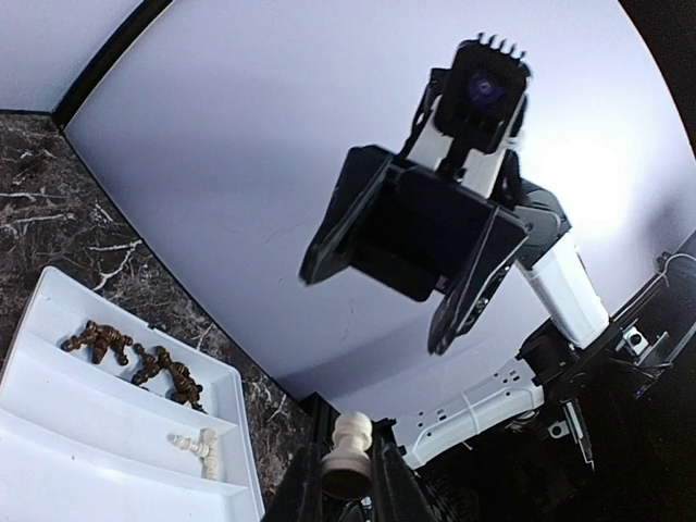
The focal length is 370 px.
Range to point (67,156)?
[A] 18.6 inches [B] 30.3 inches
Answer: A
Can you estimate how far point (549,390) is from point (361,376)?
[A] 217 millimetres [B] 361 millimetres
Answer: B
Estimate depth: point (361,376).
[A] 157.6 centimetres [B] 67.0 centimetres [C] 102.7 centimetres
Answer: B
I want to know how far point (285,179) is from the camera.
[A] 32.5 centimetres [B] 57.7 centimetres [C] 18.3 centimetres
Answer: B
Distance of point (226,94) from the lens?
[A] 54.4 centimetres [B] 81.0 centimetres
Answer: A
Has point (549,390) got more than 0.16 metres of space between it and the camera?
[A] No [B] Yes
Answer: B
